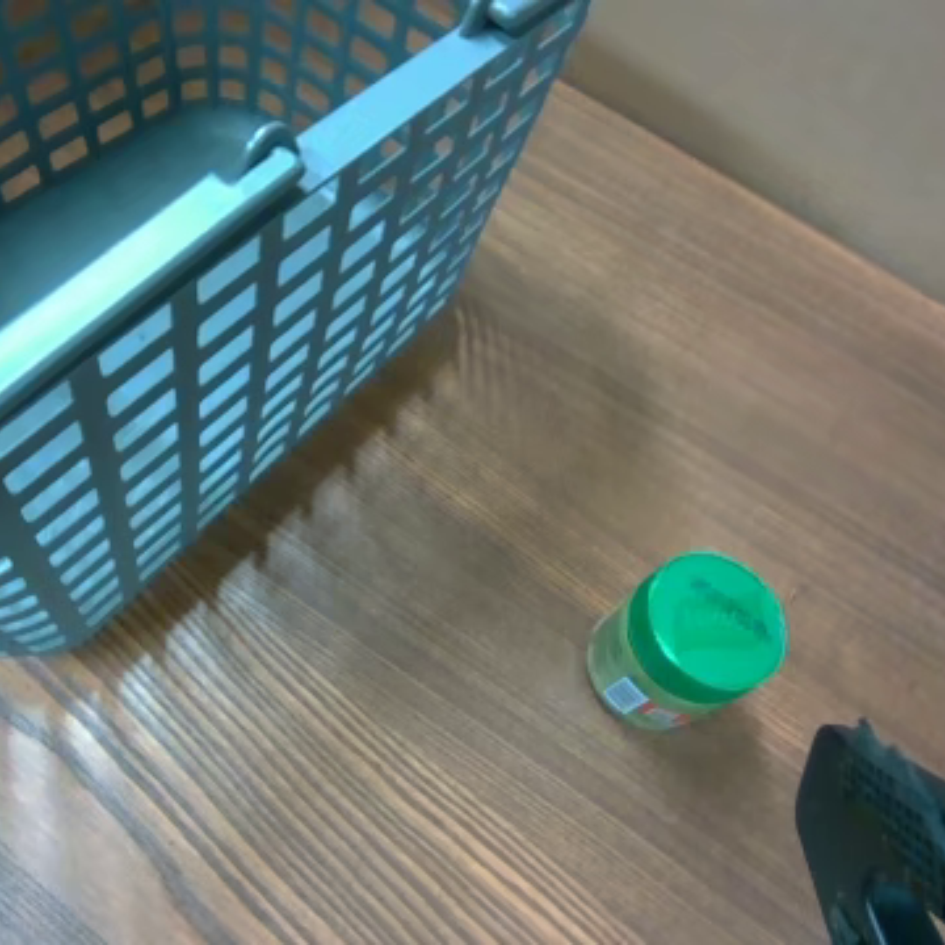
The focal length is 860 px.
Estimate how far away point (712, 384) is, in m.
0.56
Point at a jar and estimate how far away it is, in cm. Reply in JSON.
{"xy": [686, 644], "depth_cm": 37.4}
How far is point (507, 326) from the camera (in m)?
0.56
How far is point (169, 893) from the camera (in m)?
0.38
